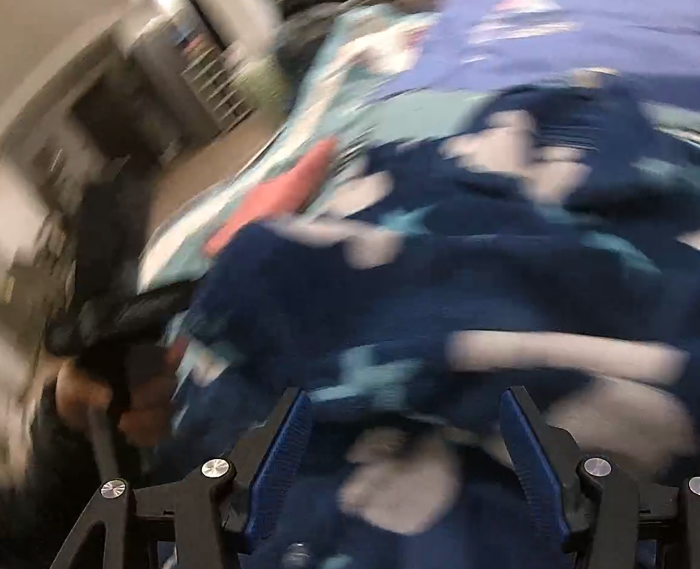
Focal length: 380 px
- I want to know how far the spot at pixel (391, 507) is from the camera. Reply in plain English.
- I'd say 152 millimeters.
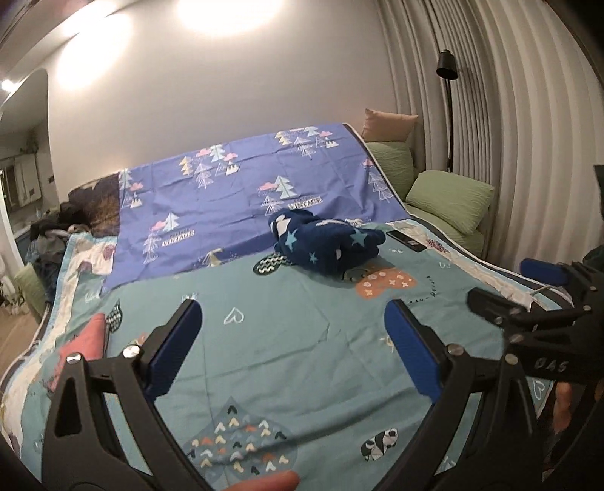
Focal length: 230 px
- I want to know how far the spot at pixel (148, 65) is from the camera. Reply in plain English.
- I'd say 1027 millimeters.
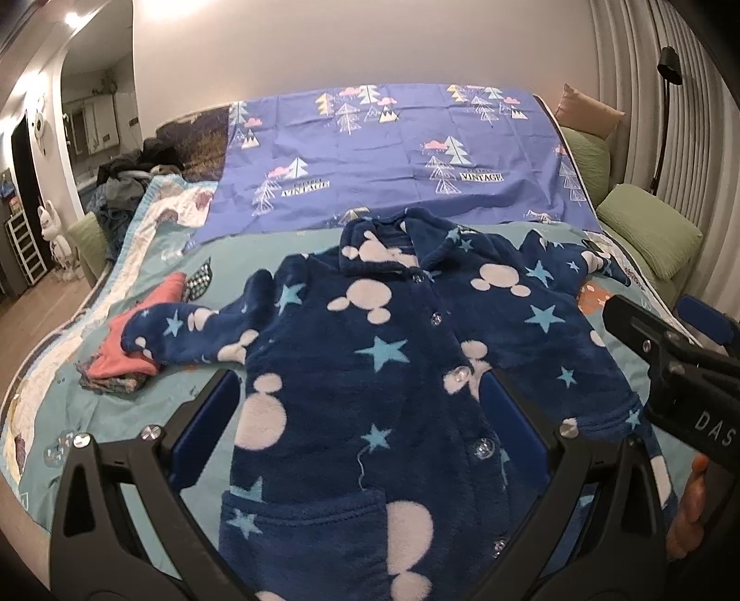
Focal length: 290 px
- I want to know how far the spot at pixel (401, 305) is from the camera. Reply in plain English.
- I'd say 339 millimeters.
